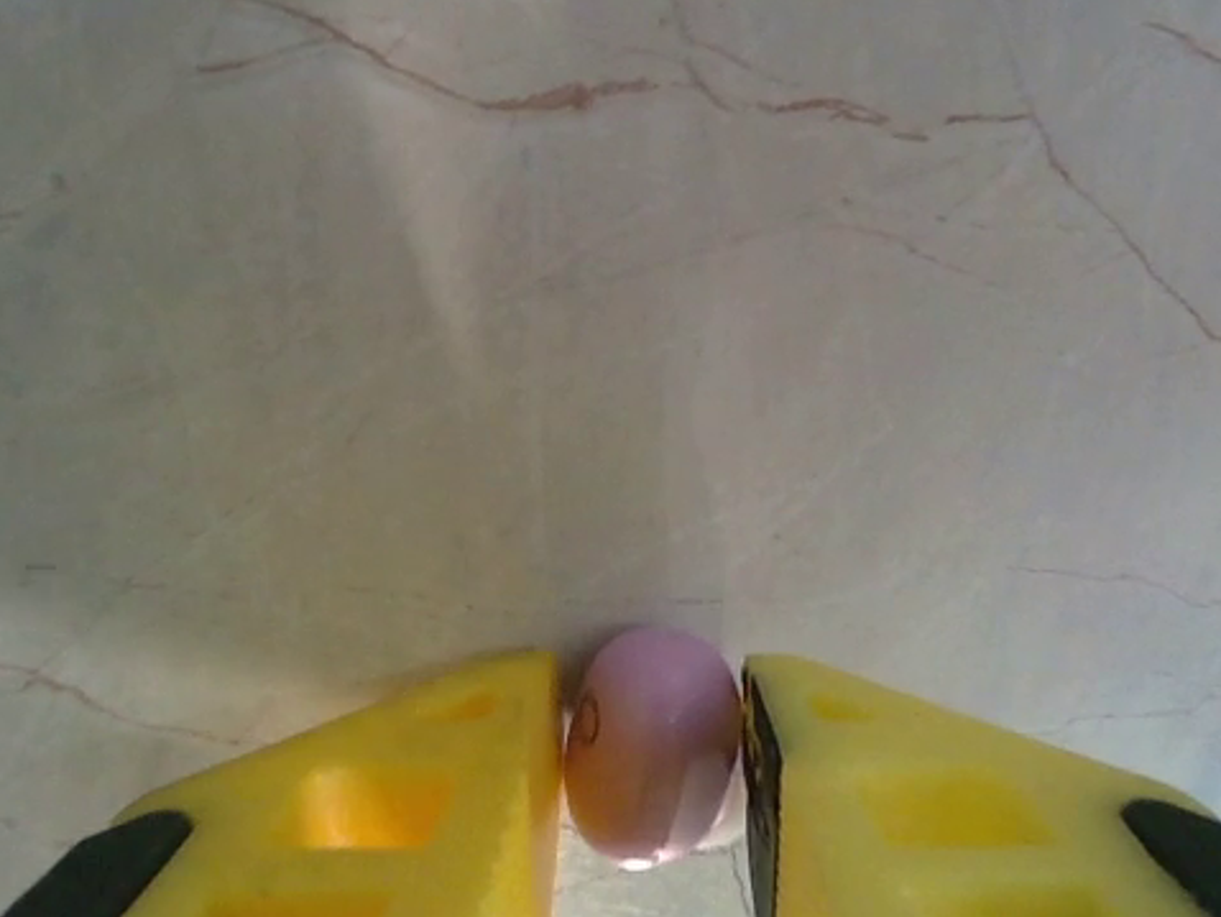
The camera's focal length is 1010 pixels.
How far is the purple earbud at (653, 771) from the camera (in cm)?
8.5
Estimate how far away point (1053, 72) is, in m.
0.091
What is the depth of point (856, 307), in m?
0.092
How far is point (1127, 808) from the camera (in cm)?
6.2
